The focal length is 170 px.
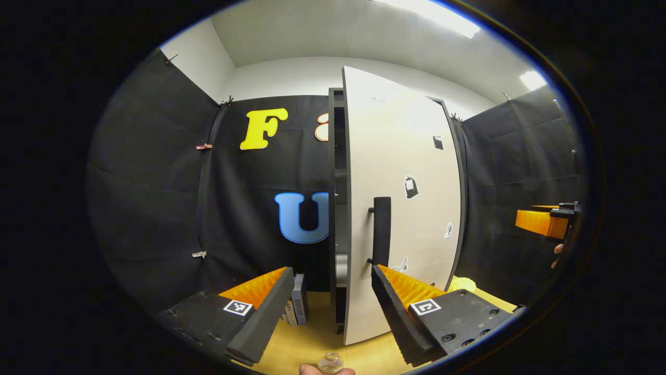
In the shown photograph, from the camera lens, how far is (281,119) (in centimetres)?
89.6

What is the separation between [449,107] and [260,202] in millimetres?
1737

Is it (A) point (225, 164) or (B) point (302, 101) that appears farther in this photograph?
(B) point (302, 101)

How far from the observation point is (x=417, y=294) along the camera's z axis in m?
0.082

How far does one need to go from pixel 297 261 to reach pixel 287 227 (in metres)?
0.223

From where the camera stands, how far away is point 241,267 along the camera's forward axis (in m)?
0.794

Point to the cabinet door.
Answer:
(400, 208)

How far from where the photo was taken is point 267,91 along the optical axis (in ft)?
3.074

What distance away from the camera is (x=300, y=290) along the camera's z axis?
454mm

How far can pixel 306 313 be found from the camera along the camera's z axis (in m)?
0.509

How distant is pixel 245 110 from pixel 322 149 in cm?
62.3

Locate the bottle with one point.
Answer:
(330, 362)

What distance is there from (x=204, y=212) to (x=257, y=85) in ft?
3.522

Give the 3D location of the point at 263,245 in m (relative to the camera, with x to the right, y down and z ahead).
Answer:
(-0.376, 0.349, 0.812)

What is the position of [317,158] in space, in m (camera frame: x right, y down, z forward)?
(-0.074, -0.189, 0.880)

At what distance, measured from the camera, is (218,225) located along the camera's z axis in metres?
0.781

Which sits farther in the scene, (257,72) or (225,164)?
(257,72)

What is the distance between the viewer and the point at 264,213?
32.56 inches
